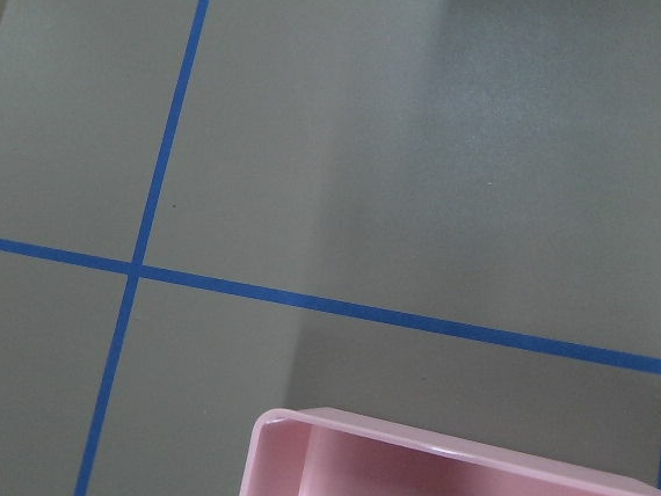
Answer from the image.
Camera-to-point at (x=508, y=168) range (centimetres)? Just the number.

39.5

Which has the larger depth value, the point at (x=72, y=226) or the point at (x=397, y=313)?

point at (x=72, y=226)

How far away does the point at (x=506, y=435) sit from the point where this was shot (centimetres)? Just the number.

36.5

